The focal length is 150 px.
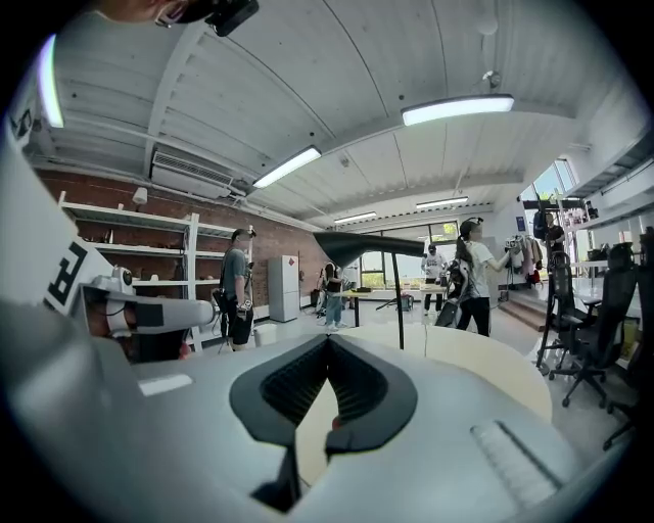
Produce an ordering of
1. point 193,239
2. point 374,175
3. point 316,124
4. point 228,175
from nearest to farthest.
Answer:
point 316,124
point 193,239
point 228,175
point 374,175

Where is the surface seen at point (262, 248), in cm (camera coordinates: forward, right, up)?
(329.9, -151.2, 23.7)

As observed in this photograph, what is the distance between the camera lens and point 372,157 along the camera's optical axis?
2.036 metres

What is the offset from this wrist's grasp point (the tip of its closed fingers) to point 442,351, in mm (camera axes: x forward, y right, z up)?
(401, 485, -338)

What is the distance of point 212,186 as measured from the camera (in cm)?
195.2

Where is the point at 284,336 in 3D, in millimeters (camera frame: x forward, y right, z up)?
(2283, -722, -1245)

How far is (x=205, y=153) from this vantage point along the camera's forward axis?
1530mm

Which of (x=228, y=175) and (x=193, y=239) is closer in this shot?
(x=193, y=239)

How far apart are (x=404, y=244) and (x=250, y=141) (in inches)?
88.53

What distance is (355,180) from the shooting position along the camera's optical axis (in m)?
2.676

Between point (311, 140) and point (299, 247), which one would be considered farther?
point (299, 247)

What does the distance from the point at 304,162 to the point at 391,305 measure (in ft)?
13.018

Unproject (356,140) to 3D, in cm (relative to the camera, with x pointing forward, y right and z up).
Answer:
(147.0, 29.8, 133.3)

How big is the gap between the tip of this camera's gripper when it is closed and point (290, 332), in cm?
273.4

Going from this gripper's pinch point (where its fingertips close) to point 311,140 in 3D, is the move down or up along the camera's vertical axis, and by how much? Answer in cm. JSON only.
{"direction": "up", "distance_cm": 156.8}

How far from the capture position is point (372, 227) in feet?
16.050

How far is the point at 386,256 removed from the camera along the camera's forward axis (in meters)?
4.774

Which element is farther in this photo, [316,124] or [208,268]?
[208,268]

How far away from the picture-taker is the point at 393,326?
0.887m

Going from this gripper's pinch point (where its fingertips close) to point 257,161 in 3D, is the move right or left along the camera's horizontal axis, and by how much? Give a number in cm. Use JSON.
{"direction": "left", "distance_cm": 108.6}

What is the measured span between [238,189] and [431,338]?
11.325 feet

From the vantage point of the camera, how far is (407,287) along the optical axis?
439.9 cm

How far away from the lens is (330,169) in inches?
92.12

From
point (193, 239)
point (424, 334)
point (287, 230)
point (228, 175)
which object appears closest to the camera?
point (424, 334)

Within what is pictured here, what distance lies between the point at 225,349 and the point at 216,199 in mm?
2503

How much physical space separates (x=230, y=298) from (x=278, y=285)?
1780 mm

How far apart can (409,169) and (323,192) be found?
1734 millimetres
